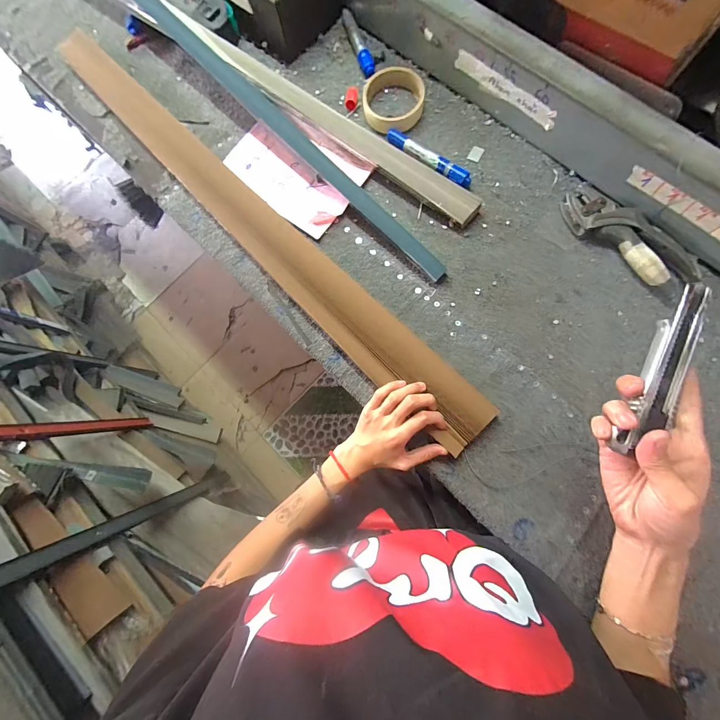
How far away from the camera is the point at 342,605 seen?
205 millimetres

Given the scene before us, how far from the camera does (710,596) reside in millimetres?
351

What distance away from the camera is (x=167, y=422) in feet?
3.86

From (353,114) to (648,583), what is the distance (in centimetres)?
63.2

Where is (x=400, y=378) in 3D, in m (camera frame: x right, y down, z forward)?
(0.049, 0.022, 0.393)

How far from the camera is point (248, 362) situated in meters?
1.42

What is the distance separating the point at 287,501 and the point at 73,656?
351 mm

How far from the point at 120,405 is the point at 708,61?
1287mm

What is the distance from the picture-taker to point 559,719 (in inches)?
6.51

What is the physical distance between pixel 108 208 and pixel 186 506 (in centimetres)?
163.4

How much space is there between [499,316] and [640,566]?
276mm

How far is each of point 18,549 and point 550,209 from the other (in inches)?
34.54

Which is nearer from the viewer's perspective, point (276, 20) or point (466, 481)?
point (466, 481)

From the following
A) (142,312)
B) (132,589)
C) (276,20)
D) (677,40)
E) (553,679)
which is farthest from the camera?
(142,312)

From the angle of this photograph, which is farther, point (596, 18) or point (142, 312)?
point (142, 312)

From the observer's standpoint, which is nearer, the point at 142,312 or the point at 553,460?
the point at 553,460

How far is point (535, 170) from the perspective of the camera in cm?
43.9

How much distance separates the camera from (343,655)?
0.18 meters

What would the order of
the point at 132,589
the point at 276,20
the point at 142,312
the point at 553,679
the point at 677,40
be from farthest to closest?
the point at 142,312
the point at 132,589
the point at 276,20
the point at 677,40
the point at 553,679

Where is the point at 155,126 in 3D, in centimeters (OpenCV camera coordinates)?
(-29.7, -33.9, 47.1)

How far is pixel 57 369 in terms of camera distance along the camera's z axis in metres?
0.84

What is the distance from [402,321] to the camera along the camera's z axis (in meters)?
0.43

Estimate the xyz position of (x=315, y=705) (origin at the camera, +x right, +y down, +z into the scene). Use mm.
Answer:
(-22, 172, 161)
